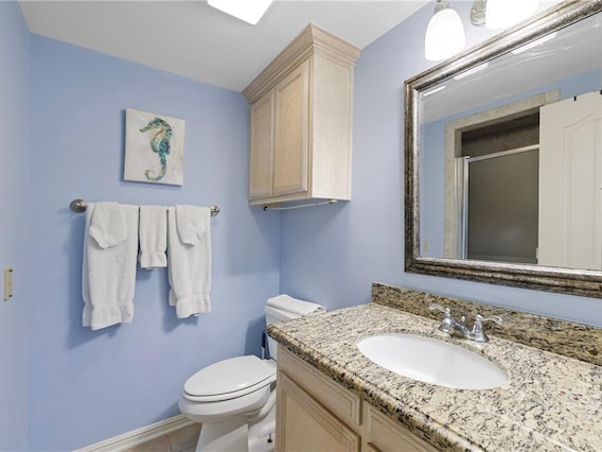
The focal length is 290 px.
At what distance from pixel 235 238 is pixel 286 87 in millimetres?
1043

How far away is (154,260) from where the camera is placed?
5.51 ft

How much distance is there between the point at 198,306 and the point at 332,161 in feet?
3.93

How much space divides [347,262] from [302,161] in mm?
608

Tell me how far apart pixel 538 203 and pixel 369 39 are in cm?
111

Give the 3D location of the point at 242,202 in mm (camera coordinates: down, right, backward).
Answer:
(-172, -422, -2091)

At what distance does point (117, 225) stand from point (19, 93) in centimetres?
69

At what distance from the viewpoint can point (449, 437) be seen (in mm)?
528

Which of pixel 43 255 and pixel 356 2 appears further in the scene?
pixel 43 255

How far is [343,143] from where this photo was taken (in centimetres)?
157

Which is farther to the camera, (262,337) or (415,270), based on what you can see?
(262,337)

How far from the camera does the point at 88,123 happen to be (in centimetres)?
159

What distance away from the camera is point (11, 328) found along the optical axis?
3.73 ft

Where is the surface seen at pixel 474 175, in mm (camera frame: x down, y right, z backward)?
(-195, 671, -1107)

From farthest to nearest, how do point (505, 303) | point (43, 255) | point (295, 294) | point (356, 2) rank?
point (295, 294) → point (43, 255) → point (356, 2) → point (505, 303)

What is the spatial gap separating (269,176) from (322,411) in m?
1.31

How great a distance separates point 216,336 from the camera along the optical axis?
1.99 metres

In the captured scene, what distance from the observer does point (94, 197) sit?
1.61 metres

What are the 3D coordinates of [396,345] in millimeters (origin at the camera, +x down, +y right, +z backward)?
(436, 352, -1051)

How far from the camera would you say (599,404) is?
23.7 inches

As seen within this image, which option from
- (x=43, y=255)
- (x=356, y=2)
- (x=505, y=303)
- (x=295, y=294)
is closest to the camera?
(x=505, y=303)

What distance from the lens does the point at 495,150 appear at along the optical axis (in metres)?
1.05

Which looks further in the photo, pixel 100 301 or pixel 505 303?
pixel 100 301
